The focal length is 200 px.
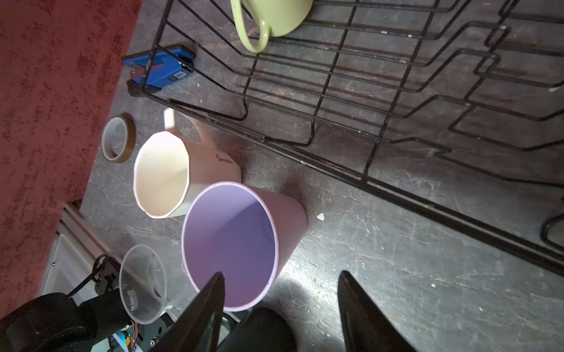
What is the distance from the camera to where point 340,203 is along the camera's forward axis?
9.43 inches

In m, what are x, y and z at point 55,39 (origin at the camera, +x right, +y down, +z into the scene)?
(-0.436, -0.242, 0.387)

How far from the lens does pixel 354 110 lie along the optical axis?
239 mm

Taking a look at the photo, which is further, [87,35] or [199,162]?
[87,35]

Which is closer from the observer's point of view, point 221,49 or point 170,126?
point 170,126

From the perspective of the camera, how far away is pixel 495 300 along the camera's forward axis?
0.18 m

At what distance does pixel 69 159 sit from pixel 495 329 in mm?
767

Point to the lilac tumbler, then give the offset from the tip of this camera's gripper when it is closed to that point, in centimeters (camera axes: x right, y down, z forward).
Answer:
(232, 243), offset (-4.6, 1.9, 10.9)

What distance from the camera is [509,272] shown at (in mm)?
179

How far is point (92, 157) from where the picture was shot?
0.50 m

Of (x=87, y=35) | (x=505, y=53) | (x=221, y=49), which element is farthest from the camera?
(x=87, y=35)

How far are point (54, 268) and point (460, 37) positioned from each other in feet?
2.79

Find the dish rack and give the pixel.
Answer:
(366,182)

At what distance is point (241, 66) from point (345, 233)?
27.3cm

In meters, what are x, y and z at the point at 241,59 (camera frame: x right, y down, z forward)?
(-0.058, -0.165, 0.312)

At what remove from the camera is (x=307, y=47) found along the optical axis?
267 millimetres

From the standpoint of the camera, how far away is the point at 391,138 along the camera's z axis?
0.730 feet

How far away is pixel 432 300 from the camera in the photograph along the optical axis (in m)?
0.20

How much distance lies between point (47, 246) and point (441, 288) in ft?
2.60
